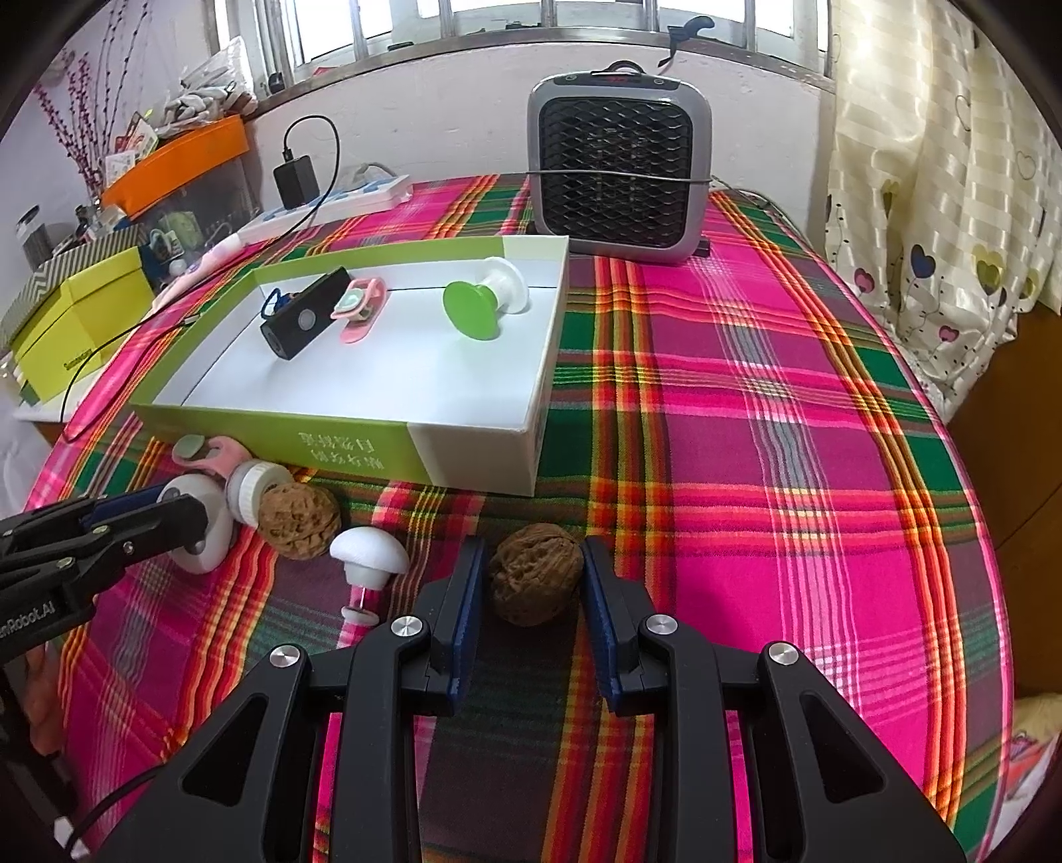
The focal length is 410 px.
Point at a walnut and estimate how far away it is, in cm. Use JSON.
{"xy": [536, 567], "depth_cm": 10.1}
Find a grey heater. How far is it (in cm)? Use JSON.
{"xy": [617, 139], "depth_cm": 18.5}
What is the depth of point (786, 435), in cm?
15.2
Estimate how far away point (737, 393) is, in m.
0.168
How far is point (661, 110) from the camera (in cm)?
16.3
